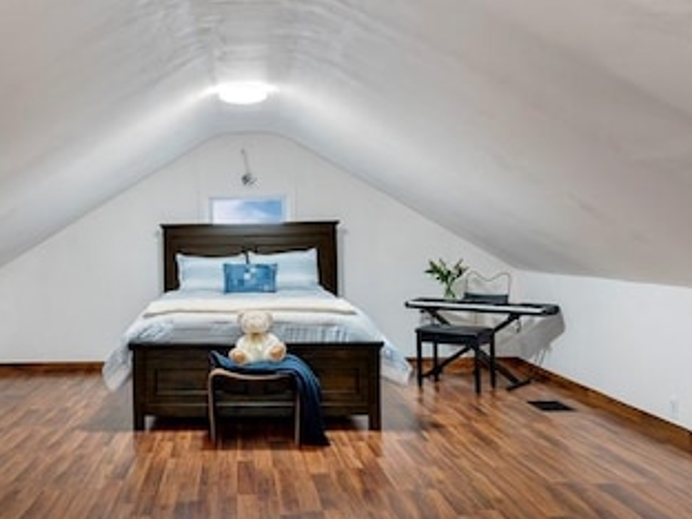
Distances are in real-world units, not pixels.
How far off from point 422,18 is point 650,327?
2996 mm

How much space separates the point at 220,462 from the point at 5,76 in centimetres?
227

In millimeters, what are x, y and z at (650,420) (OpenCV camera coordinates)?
(1795, 965, 5035)

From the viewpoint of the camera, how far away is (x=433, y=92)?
3.62m

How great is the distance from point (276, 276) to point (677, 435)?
317 cm

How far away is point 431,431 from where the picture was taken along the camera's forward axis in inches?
191

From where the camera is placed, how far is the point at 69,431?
4591 millimetres

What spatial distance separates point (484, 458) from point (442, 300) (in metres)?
2.76

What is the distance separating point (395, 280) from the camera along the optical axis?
7.29 meters

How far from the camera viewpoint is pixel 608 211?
4.00 meters

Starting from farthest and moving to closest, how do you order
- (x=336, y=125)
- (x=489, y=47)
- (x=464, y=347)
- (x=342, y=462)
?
(x=464, y=347) → (x=336, y=125) → (x=342, y=462) → (x=489, y=47)

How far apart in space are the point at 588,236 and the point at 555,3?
2.60m

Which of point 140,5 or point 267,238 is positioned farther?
point 267,238

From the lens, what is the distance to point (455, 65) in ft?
10.4

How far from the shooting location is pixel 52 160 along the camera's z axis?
4.34 meters

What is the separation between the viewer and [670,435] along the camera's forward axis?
4.77 m

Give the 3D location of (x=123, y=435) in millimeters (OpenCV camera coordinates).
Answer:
(-1359, 1079, 4508)

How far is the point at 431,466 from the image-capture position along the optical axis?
13.3 ft

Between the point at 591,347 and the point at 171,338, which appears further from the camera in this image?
the point at 591,347

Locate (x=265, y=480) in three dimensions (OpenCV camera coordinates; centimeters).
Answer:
(-40, 108, 373)

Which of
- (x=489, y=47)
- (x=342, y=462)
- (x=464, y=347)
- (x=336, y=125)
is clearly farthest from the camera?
(x=464, y=347)

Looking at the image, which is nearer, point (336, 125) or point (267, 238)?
point (336, 125)

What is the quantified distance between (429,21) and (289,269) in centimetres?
414
